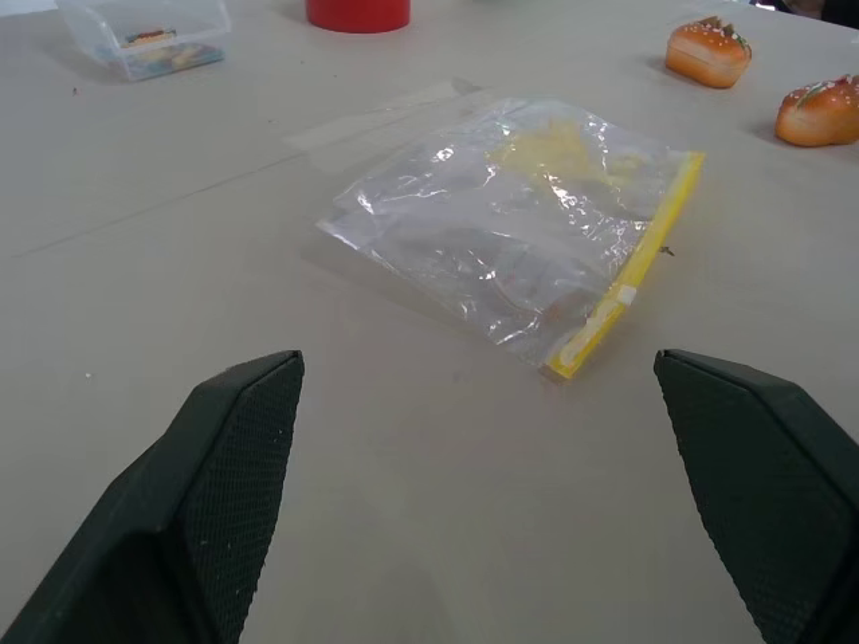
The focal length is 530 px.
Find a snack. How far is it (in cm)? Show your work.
Pixel: (708, 52)
Opposite edges: (673, 32), (745, 68)
Apparent span = √((745 − 673)² + (68 − 32)²) = 80 px
Physical span ≈ 7.2 cm
Distance = focal length × physical span ÷ apparent span = 530 × 7.2 ÷ 80 = 47.7 cm
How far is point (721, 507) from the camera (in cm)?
8.0
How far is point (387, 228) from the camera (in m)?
0.281
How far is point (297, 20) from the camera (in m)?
0.546
